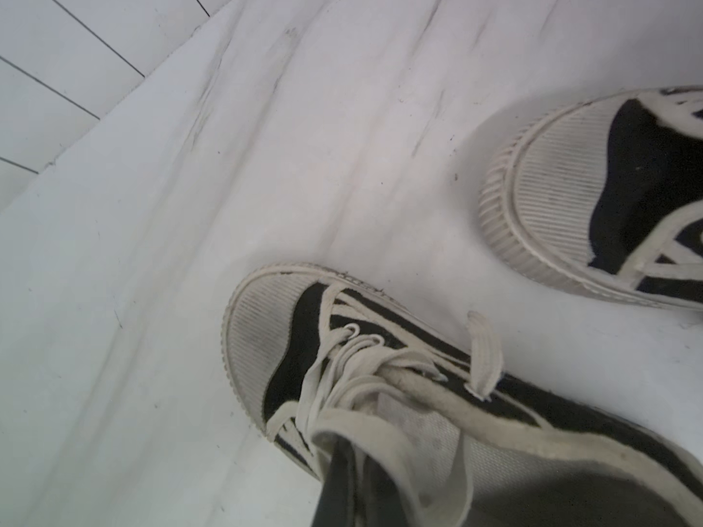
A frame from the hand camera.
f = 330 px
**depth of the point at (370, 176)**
7.8 inches

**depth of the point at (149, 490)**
8.0 inches

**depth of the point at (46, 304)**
9.8 inches

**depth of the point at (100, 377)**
8.9 inches

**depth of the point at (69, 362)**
9.2 inches

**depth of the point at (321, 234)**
7.9 inches

